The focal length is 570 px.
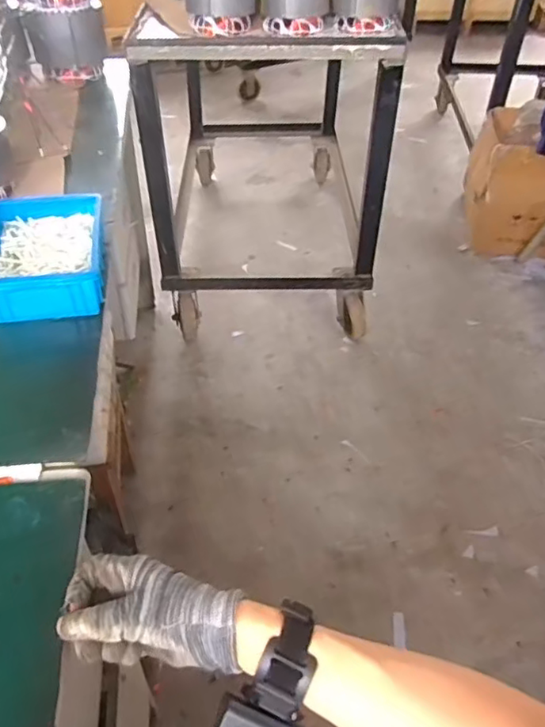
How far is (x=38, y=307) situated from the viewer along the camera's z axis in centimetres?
63.7

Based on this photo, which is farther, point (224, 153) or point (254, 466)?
point (224, 153)

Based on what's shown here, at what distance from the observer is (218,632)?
0.383 m

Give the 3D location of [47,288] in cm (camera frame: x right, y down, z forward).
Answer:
(-25.3, -8.4, 62.9)

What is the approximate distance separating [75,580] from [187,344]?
125.4 cm

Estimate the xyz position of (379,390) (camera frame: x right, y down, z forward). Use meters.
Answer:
(0.282, 0.070, 1.518)

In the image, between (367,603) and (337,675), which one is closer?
(337,675)

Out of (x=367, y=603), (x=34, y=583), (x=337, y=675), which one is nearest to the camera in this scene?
(x=337, y=675)

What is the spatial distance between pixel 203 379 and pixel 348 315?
456 millimetres

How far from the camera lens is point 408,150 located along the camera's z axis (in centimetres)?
222.6

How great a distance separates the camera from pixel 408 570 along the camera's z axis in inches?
47.75

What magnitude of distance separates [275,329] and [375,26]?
0.815m

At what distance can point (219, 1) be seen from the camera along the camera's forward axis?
1.169 m

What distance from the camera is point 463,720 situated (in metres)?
0.344

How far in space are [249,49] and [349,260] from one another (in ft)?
2.373

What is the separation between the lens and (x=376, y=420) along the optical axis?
4.755 ft

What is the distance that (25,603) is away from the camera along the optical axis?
1.372 ft

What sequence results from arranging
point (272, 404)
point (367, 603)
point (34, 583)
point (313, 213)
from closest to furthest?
point (34, 583)
point (367, 603)
point (272, 404)
point (313, 213)

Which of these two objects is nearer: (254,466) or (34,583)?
(34,583)

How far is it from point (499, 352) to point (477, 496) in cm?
54.3

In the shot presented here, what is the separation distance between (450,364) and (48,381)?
4.363ft

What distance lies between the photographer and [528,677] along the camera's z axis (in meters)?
1.057

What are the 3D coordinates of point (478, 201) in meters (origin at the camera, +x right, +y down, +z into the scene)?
(0.667, -0.528, 1.881)
